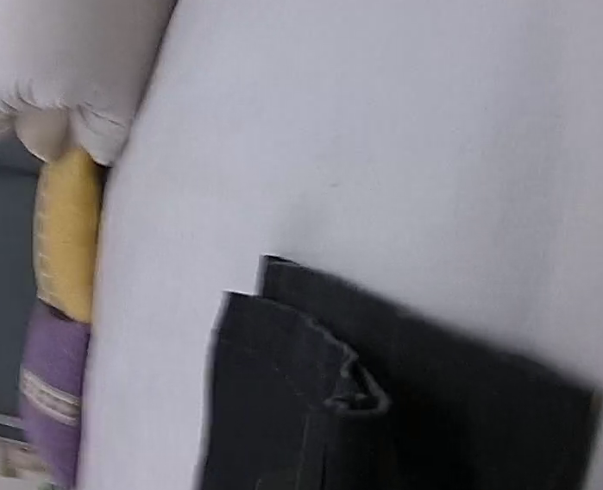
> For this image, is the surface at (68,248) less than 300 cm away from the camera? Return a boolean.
True
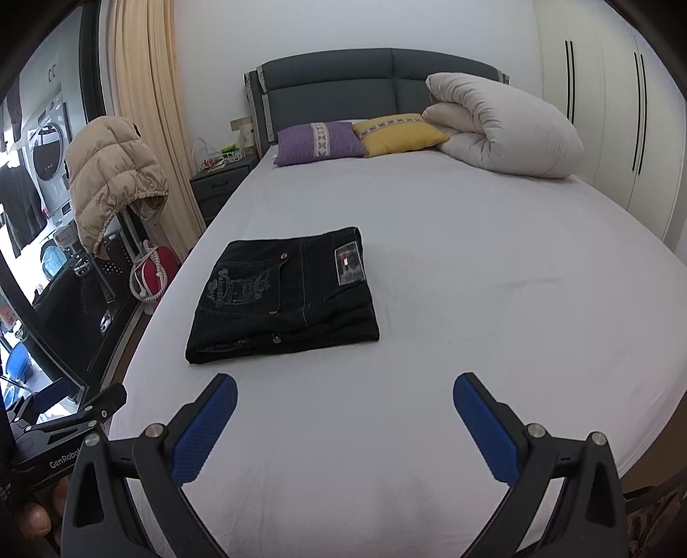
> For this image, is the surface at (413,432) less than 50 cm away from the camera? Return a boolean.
True
